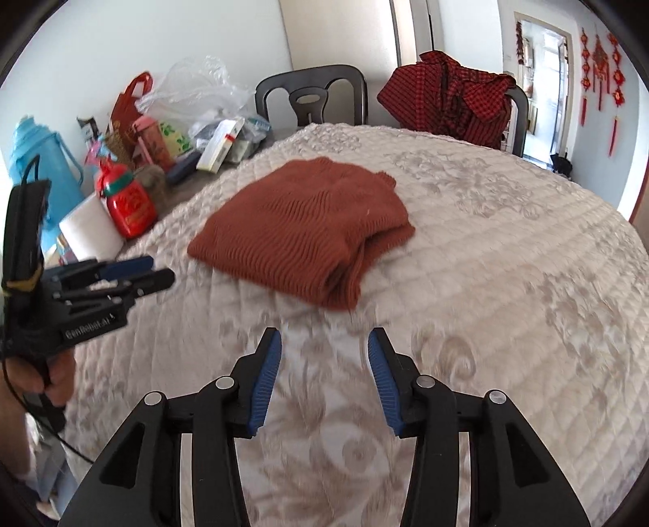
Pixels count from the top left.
What distance separates the point at (x=517, y=189) from the camera?
[A] 54.8 cm
[B] 109.7 cm
[C] 27.3 cm
[D] 219.9 cm
-> [C]
Give the depth of the point at (x=306, y=361) relative to the camera.
[A] 31.2 cm
[B] 15.8 cm
[C] 61.7 cm
-> [B]
Could you estimate how far the point at (x=508, y=171) is from the camera?
[A] 147.7 cm
[B] 68.1 cm
[C] 320.4 cm
[D] 31.4 cm
-> [D]
Answer this for the image: the point at (x=435, y=348) closer to the camera than the point at (x=171, y=228)?
[A] No
[B] Yes
-> [B]
The point at (x=463, y=387) — depth?
[A] 3.4 cm
[B] 5.2 cm
[C] 12.7 cm
[D] 8.2 cm
-> [C]
Tell me the distance from the camera to the point at (x=321, y=379).
[A] 14.8 cm
[B] 3.2 cm
[C] 6.9 cm
-> [A]
In the actual world, the point at (x=171, y=228) is how far from the point at (x=306, y=361)?
[A] 28.3 cm
[B] 43.9 cm
-> [A]
